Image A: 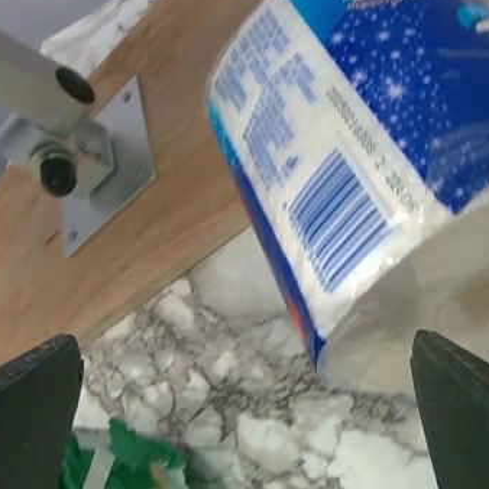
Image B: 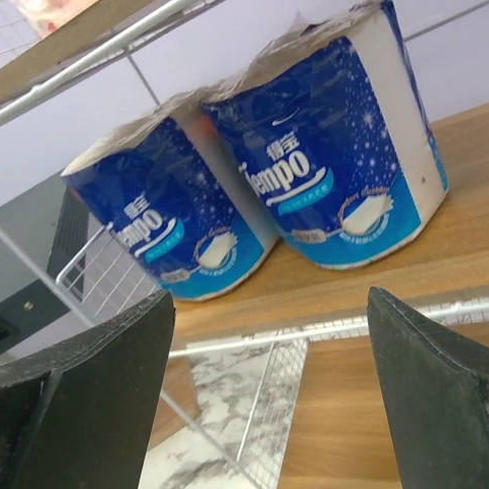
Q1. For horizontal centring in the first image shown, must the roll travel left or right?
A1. left

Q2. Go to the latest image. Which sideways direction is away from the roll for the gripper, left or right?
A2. left

